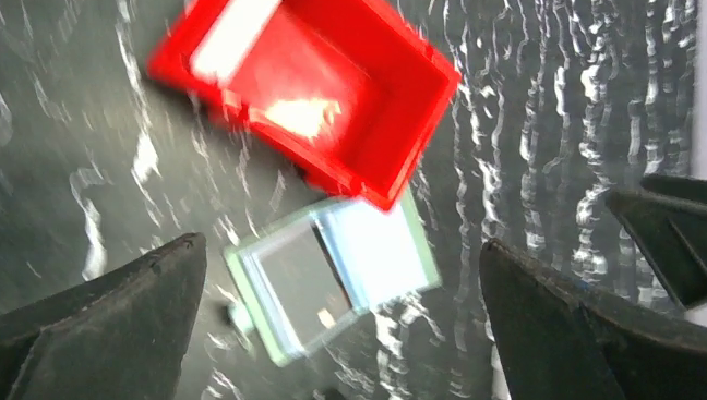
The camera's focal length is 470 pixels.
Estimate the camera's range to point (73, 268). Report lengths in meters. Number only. 0.305
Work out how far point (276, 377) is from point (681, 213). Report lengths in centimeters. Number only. 31.1
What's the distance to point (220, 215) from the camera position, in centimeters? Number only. 34.9
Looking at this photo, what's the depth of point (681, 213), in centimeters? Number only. 29.1
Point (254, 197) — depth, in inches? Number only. 14.2
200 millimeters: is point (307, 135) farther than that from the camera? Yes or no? Yes
